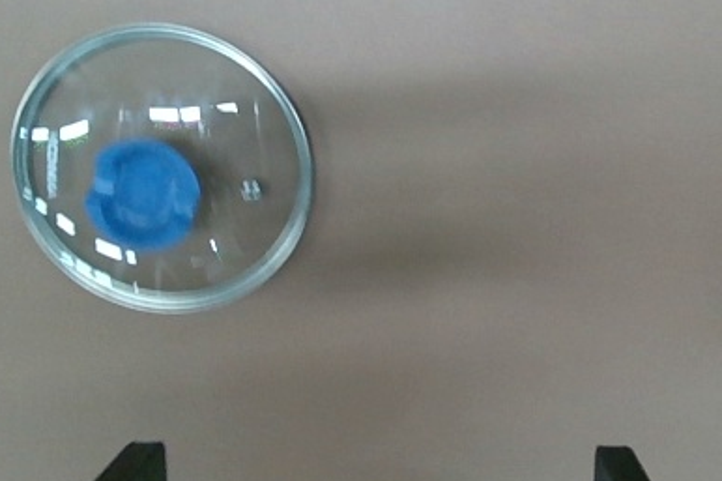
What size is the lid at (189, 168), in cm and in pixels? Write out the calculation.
True size ≈ 17.3 cm
Edges: (14, 168), (311, 168)
Size in pixels = 311 - 14 = 297 px
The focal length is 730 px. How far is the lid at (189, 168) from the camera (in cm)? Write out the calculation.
Depth = focal length · true size / size in pixels = 730 · 17.3 / 297 = 42.5 cm
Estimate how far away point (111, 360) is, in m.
0.463
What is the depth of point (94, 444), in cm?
48.0
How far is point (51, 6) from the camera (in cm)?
40.0
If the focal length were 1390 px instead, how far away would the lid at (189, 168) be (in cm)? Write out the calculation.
Depth = focal length · true size / size in pixels = 1390 · 17.3 / 297 = 81.0 cm
